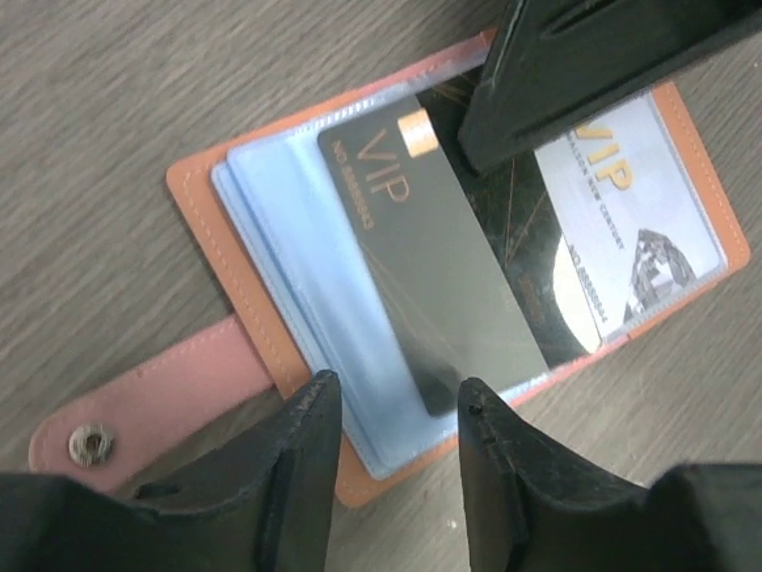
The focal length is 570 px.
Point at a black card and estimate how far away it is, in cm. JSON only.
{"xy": [450, 302], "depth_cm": 15.8}
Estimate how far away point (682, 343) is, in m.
0.191
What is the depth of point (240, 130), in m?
0.154
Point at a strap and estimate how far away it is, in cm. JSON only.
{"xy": [99, 440], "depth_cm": 14.2}
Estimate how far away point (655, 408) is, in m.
0.187
